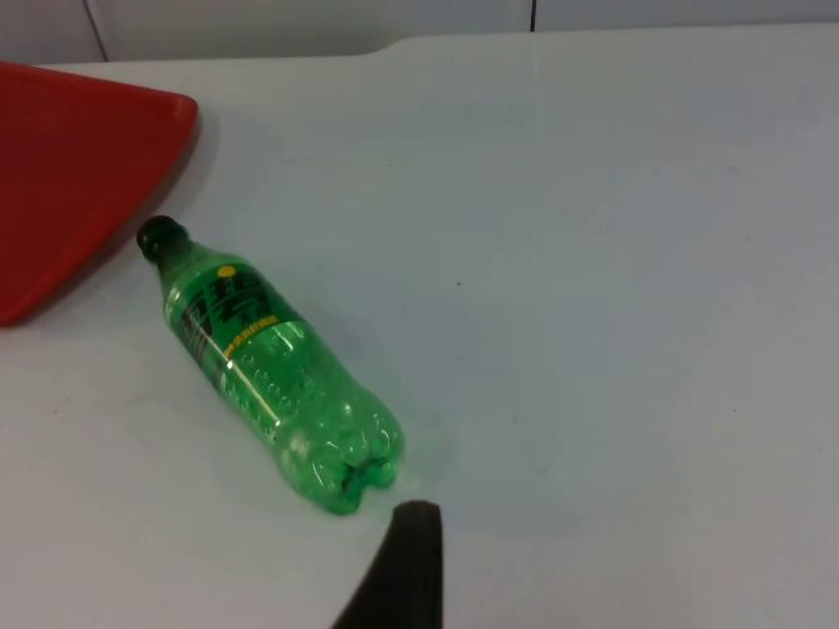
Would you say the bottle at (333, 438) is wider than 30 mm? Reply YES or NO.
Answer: YES
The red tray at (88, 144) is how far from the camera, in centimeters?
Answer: about 63.5 cm
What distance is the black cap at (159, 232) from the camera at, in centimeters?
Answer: about 52.0 cm
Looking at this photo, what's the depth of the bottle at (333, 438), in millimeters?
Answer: about 409 mm
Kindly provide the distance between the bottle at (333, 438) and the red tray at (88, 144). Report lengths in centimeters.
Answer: about 37.3 cm
